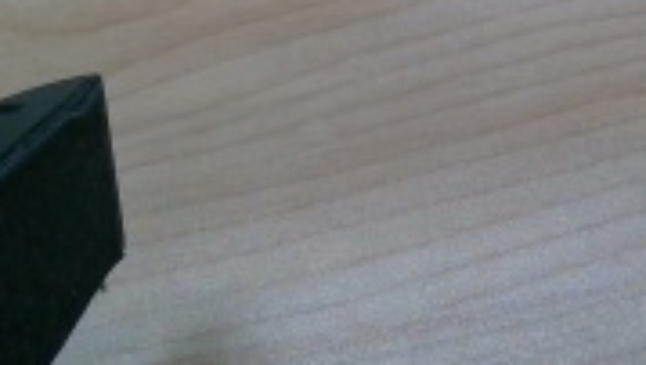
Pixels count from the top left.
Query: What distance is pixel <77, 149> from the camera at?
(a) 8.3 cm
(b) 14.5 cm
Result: (a)
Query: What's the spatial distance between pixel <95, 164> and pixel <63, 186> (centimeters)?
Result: 0.6 cm
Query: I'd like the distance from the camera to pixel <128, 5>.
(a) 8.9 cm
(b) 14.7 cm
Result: (b)
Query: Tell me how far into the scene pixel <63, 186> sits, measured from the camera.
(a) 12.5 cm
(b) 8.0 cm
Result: (b)
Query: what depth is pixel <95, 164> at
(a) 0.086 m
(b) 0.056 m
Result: (a)
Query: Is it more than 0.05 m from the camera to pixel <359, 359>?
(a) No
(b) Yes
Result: (b)
